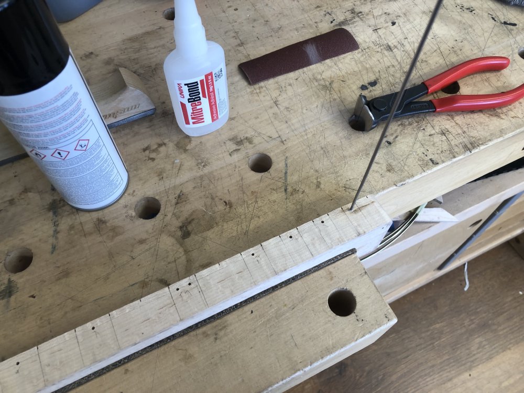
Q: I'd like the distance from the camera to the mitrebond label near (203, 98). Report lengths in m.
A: 0.390 m
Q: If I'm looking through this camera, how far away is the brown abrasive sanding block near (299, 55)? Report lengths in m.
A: 0.462 m
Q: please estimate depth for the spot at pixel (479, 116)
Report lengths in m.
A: 0.433 m
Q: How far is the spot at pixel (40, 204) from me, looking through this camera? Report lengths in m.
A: 0.395 m
